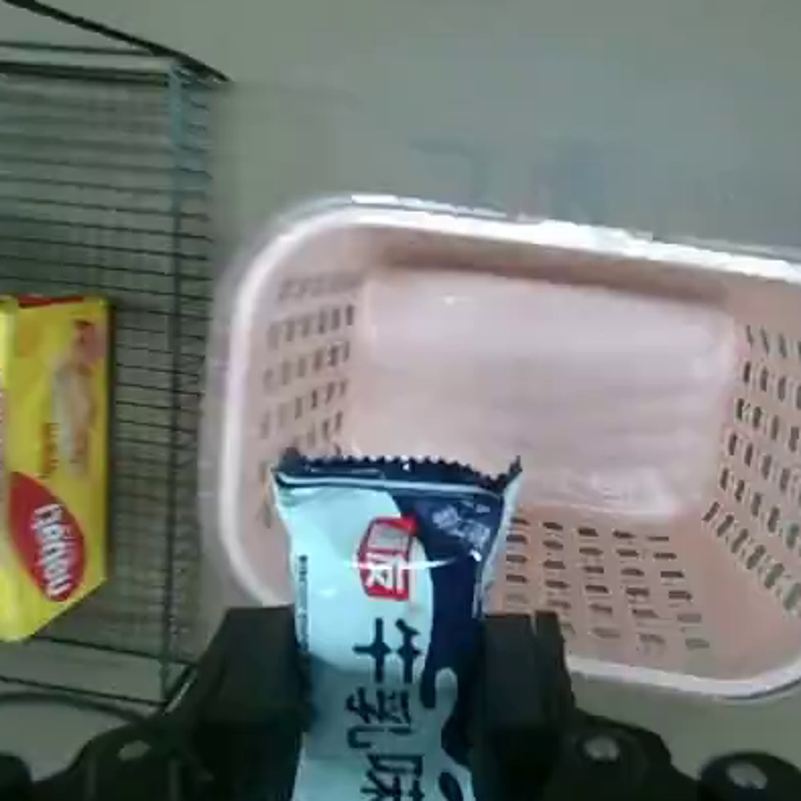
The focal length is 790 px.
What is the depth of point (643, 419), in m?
0.496
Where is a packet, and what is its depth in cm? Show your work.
Pixel: (31, 354)
Opposite edges: (32, 297), (32, 633)
Size in the image = 633 − 297 = 336 px
Real size ≈ 20.1 cm
Depth = focal length × real size / size in the image = 790 × 20.1 / 336 = 47.3 cm
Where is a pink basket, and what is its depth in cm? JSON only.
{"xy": [710, 409], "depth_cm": 49.1}
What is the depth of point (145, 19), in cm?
48.1
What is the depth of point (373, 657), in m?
0.119
